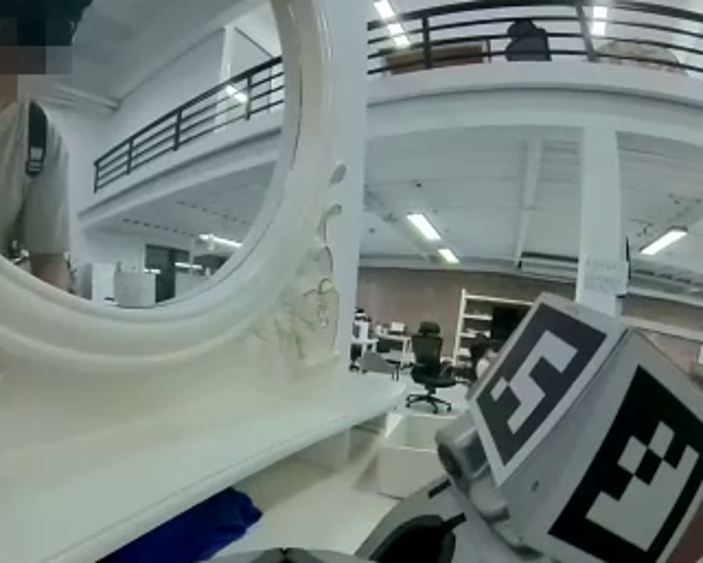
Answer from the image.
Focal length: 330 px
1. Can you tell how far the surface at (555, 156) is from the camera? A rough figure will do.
It's roughly 2.8 metres from the lens.
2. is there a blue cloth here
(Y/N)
Y
